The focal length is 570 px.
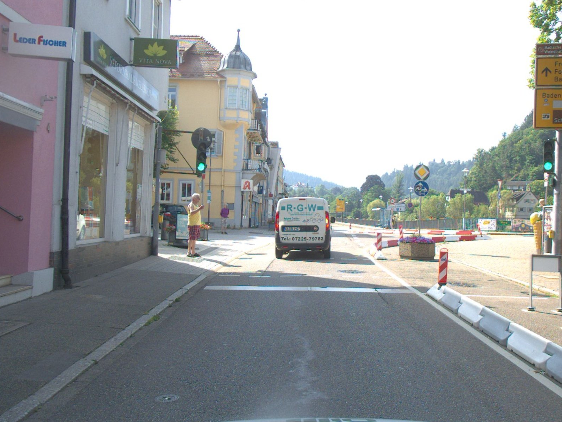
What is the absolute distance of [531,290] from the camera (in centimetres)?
1101

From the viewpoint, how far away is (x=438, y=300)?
32.0ft

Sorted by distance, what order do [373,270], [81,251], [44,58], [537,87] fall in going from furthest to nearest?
[537,87]
[373,270]
[81,251]
[44,58]

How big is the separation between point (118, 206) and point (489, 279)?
28.0 feet

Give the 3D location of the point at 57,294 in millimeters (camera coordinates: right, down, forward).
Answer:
(-3501, 1251, 9028)

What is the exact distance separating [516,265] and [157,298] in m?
11.1

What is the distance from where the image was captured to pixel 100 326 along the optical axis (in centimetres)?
705

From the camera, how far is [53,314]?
7.44 metres

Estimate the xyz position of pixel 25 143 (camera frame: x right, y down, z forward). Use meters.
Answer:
(-3.81, -0.96, 8.60)

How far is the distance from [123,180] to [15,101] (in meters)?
5.32

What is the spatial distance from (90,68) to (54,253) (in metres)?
3.22

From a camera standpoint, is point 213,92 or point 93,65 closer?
point 93,65

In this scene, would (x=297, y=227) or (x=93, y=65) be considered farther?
(x=297, y=227)

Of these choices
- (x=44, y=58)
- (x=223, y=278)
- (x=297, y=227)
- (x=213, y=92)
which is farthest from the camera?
(x=213, y=92)

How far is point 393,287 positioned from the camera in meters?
11.1

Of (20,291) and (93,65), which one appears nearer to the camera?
(20,291)

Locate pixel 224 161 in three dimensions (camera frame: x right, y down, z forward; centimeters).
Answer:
(-413, -347, 4166)

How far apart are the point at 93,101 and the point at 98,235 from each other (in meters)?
2.73

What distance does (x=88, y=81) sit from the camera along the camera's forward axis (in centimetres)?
1039

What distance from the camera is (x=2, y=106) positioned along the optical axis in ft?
24.4

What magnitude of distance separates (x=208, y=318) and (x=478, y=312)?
3.76 meters

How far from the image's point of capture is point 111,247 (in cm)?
1216

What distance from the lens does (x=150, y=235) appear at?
1566 centimetres
